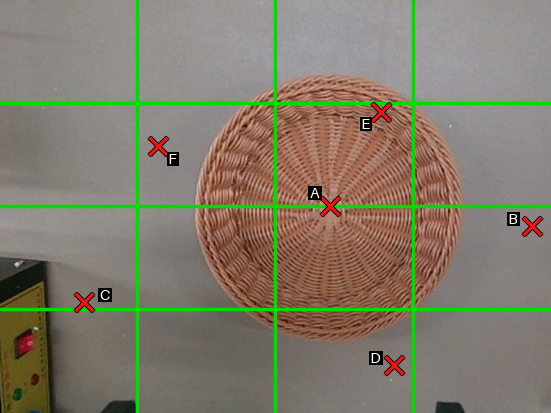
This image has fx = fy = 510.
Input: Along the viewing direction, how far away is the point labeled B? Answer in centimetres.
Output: 58.7 centimetres
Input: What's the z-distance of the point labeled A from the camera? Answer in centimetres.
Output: 59.6 centimetres
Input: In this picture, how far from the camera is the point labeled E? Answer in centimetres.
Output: 55.4 centimetres
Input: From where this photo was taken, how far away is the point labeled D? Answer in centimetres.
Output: 63.1 centimetres
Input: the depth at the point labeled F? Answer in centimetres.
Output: 62.0 centimetres
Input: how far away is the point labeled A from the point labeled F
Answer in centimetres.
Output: 21.5 centimetres
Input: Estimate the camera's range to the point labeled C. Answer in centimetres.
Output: 66.0 centimetres
